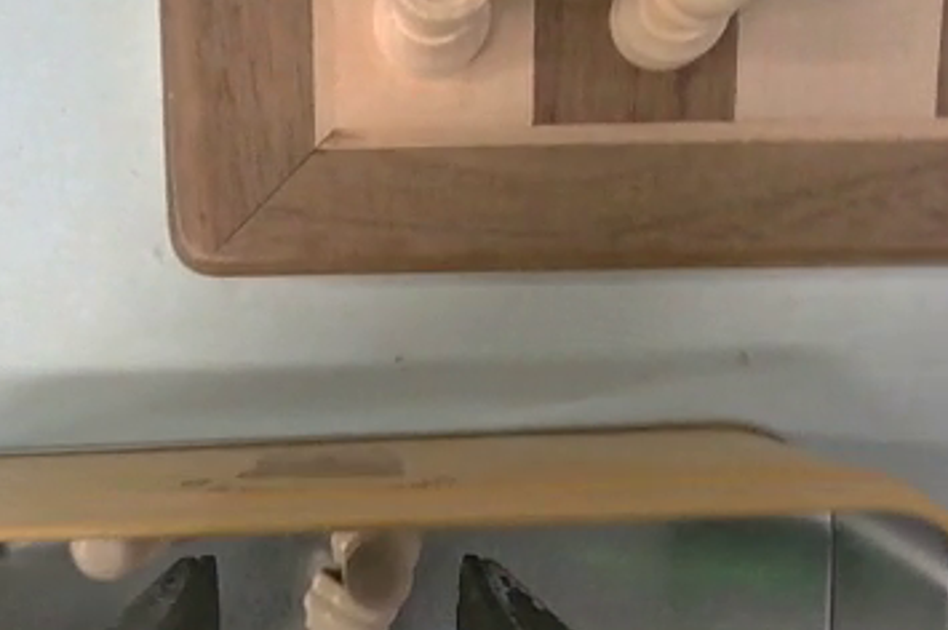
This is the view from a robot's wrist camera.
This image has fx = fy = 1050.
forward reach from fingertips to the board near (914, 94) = 58 millimeters.
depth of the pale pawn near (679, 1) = 132 millimeters.
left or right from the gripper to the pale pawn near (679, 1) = Right.
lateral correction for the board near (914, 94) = 86 millimeters right.
